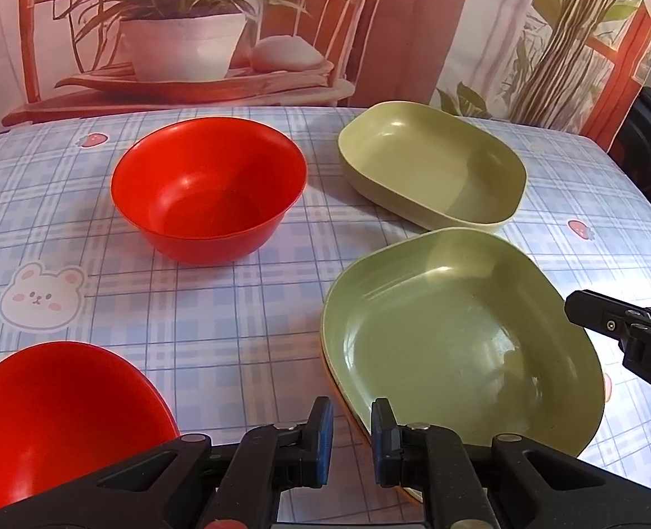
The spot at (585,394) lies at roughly 18.4 cm from the camera.
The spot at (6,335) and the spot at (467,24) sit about 59.0 cm from each other.
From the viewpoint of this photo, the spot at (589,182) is 40.7 cm away.
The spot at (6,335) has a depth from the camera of 20.5 cm.
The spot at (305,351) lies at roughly 23.1 cm from the camera.
